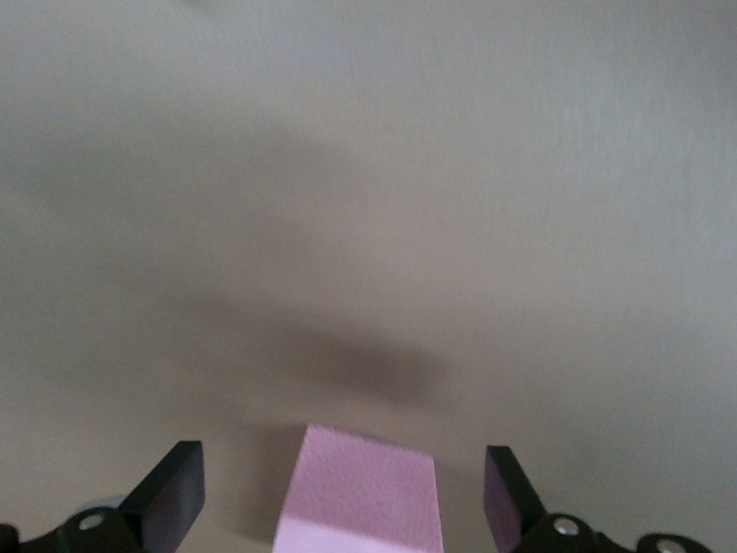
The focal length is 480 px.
pixel (659, 536) depth (centimetres) = 9.8
Euclidean distance pixel (416, 238) to the pink block @ (361, 503) (centimetres) = 10.4
distance pixel (253, 535) to pixel (30, 433) (centimetres) = 12.0
estimated depth of the pink block @ (361, 503) (centimetres) = 17.7
